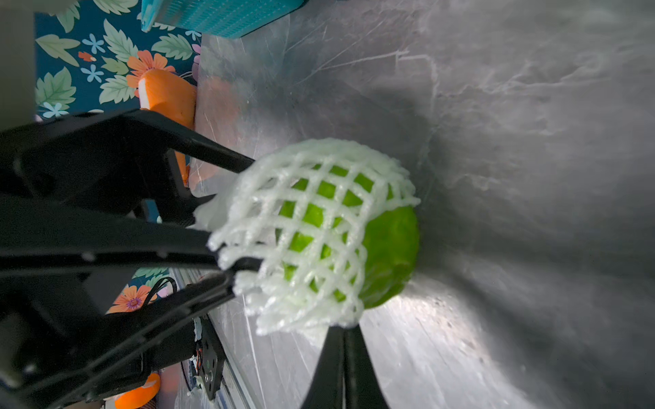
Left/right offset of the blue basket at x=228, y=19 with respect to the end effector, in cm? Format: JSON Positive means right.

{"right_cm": -12.8}

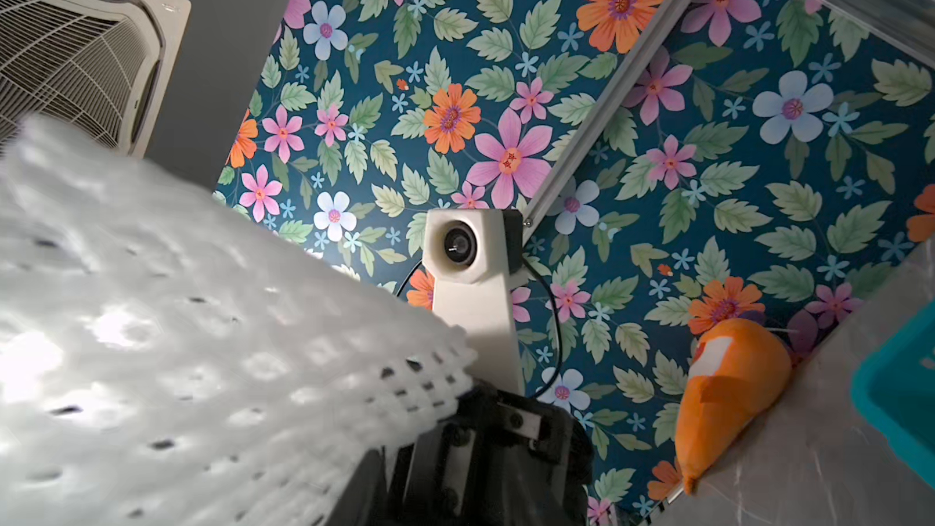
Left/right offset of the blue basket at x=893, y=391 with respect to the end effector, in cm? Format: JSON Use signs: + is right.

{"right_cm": 34.8}

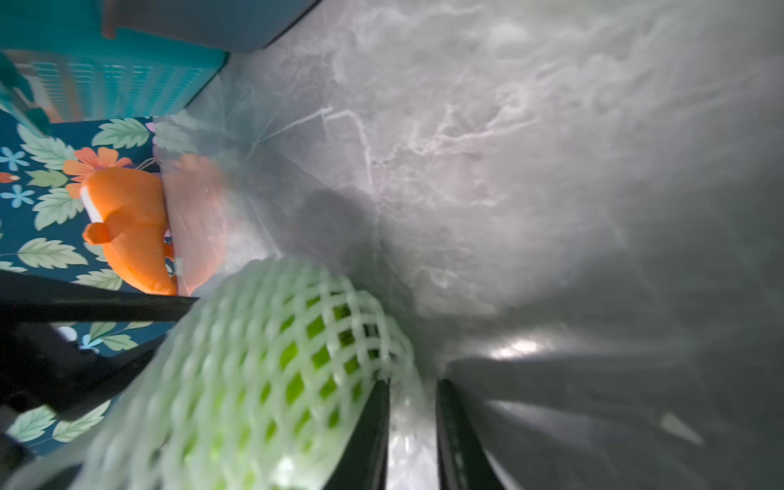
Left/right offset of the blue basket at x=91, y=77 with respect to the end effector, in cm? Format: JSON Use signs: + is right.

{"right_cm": -20.4}

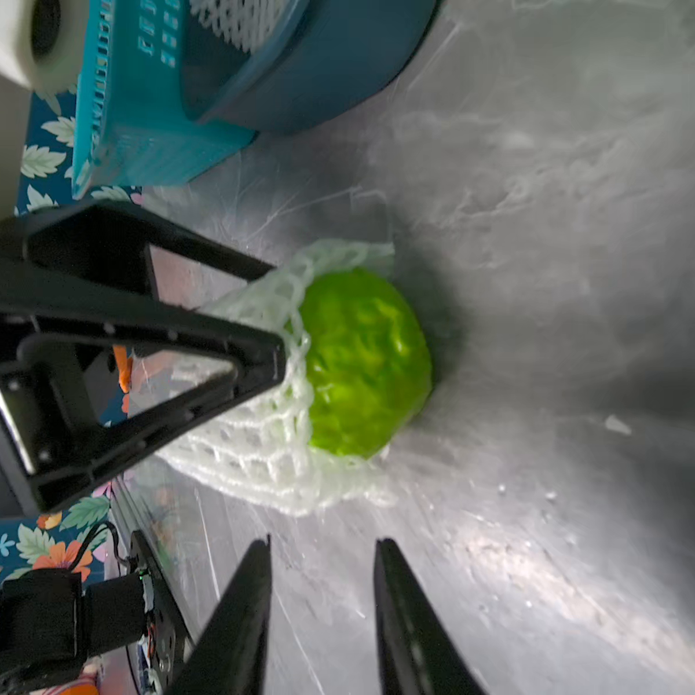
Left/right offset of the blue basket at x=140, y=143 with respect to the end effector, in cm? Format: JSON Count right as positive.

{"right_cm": -12.1}

